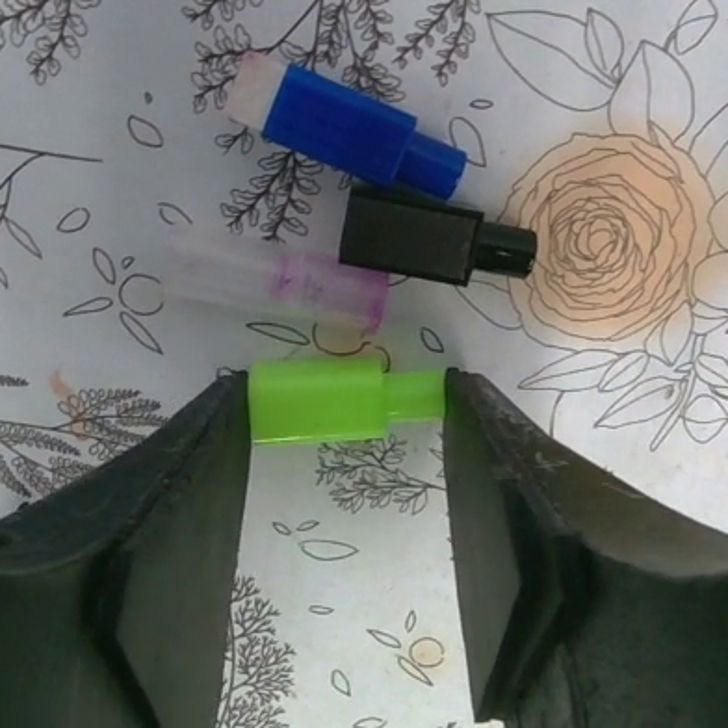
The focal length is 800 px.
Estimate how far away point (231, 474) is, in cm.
10.8
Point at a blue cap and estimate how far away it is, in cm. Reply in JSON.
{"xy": [331, 123], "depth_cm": 12.8}
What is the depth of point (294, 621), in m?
0.164
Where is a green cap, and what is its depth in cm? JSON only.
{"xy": [320, 402], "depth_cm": 14.2}
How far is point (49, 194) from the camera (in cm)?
14.1
